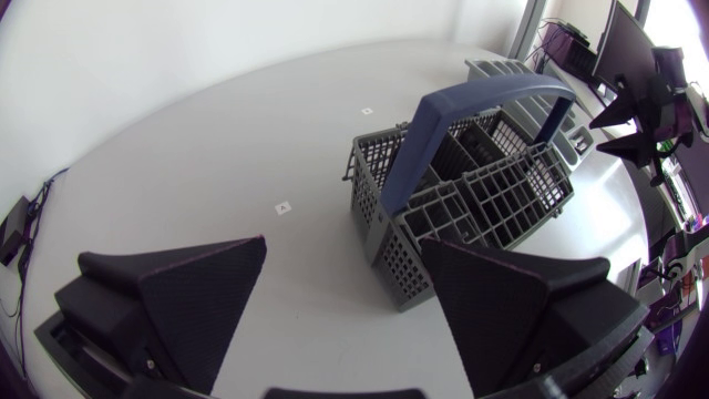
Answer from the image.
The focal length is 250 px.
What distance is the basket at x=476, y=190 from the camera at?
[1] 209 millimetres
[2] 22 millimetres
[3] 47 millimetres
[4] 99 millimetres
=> 1
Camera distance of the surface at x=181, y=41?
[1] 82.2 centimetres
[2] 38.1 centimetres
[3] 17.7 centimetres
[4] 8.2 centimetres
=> 2
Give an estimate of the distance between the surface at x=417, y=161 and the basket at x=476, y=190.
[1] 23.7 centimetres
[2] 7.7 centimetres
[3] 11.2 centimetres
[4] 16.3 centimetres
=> 3
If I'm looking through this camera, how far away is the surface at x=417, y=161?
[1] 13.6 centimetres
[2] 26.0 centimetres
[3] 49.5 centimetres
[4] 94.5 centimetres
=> 1
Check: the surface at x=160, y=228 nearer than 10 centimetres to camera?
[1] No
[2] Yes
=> 1
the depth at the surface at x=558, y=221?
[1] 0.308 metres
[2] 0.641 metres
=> 1
